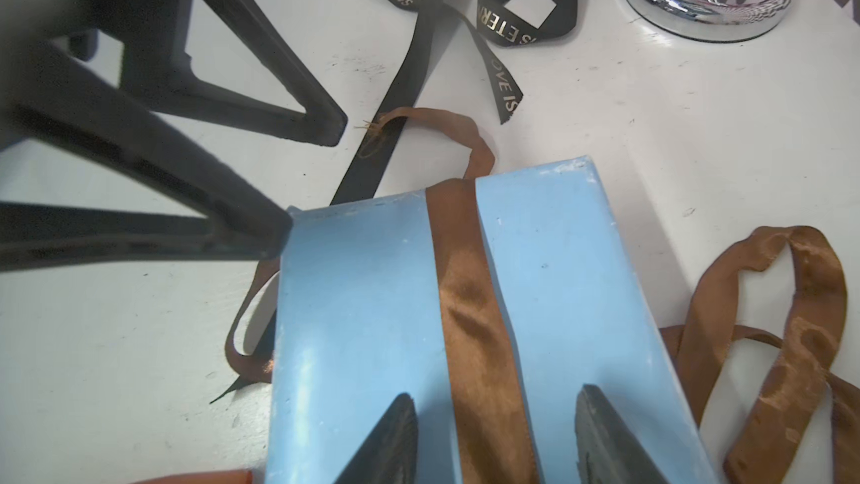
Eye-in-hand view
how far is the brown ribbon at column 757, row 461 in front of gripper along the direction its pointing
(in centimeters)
3.4
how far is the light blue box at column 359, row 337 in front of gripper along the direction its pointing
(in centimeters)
2.4
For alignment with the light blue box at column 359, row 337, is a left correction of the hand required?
yep
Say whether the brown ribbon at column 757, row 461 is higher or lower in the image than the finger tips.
lower
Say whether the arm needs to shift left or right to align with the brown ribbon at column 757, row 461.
right
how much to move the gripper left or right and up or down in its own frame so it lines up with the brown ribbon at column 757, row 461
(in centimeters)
right: 13.4 / down: 8.4
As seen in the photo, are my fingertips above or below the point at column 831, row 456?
above
